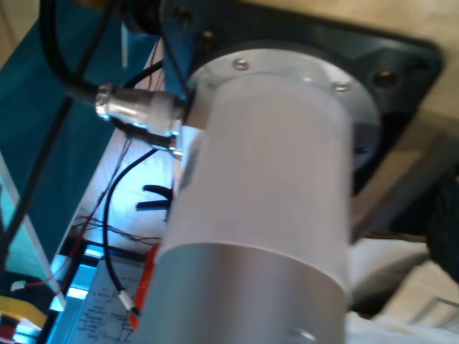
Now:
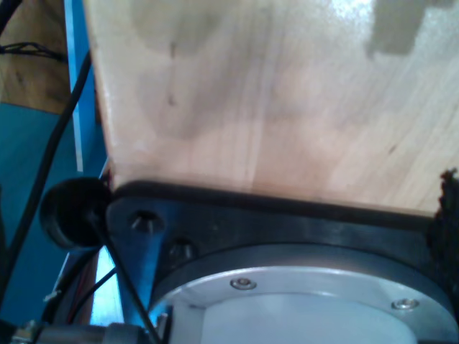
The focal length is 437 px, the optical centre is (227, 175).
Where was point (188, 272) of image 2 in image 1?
[207, 53]
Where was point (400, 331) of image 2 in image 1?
[332, 100]
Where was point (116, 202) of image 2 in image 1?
[167, 1]
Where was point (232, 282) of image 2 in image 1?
[235, 64]
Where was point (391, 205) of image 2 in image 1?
[333, 13]
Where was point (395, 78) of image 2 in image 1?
out of view
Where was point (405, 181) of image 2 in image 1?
out of view
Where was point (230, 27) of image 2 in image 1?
out of view
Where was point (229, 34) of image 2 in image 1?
out of view
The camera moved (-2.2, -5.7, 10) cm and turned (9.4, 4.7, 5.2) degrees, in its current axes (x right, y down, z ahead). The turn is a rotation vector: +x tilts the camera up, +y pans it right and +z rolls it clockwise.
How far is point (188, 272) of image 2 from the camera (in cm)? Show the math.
Match in image 1: (207, 53)
Lens distortion: small
With the camera's turn undone = (207, 53) rotated by (-9.4, -4.7, -5.2) degrees = (164, 131)
Shift in y = 131 - 272 = -141 px
Pixels from centre = 131 - 175 = -44 px
Depth = (focal length × move down - pixels from centre × move ahead) / shift = (437 × (-5.7) - (-44) × 10) / (-141) = (-2490.9 - (-440)) / (-141) = -2050.9 / (-141) = 14.5 cm
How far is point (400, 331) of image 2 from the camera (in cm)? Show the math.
Match in image 1: (332, 100)
Lens distortion: small
With the camera's turn undone = (332, 100) rotated by (-9.4, -4.7, -5.2) degrees = (290, 166)
Shift in y = 166 - 331 = -165 px
Pixels from centre = 166 - 175 = -9 px
Depth = (focal length × move down - pixels from centre × move ahead) / shift = (437 × (-5.7) - (-9) × 10) / (-165) = (-2490.9 - (-90)) / (-165) = -2400.9 / (-165) = 14.6 cm
